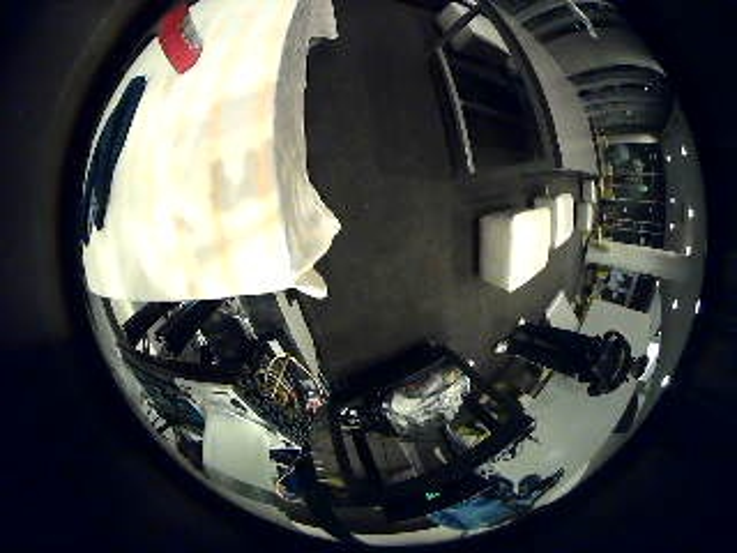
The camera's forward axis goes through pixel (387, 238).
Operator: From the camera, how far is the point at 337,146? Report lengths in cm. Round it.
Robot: About 76 centimeters.
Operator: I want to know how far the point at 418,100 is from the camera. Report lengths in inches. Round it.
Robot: Close to 35 inches.
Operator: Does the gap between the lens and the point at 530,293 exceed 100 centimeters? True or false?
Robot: true
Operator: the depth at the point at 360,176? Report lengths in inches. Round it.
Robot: 32 inches, roughly.
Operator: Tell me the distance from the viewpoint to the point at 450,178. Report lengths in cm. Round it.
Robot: That's 102 centimeters.
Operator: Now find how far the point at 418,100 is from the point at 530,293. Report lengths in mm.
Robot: ~2365 millimeters
